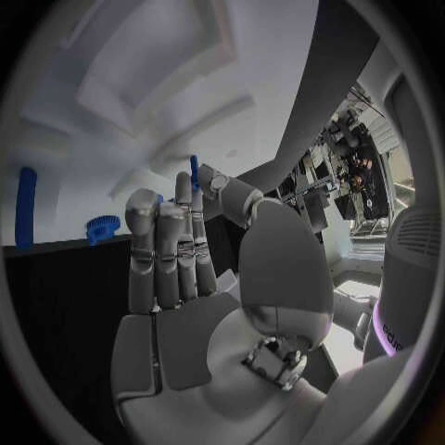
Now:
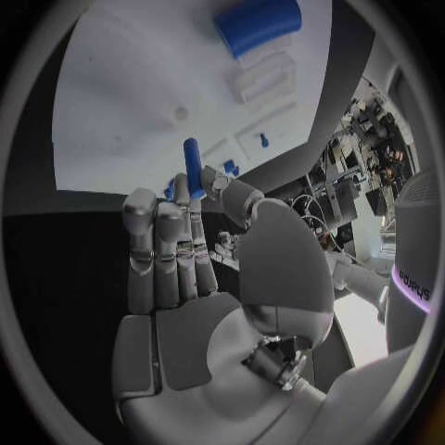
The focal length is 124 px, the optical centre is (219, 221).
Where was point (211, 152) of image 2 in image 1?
[120, 192]
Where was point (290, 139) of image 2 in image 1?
[249, 157]
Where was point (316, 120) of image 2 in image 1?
[289, 131]
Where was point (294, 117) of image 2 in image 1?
[251, 124]
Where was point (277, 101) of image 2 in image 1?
[210, 94]
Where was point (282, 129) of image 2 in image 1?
[232, 145]
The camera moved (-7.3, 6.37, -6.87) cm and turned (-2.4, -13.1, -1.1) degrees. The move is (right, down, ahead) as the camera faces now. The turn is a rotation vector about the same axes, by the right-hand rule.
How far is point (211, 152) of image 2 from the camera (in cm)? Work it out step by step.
Same point in image 1: (120, 192)
Lens distortion: too large to triangulate
Depth by eye: about 20.8 cm
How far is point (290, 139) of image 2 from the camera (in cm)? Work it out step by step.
Same point in image 1: (249, 157)
Lens distortion: too large to triangulate
Depth by eye: about 23.4 cm
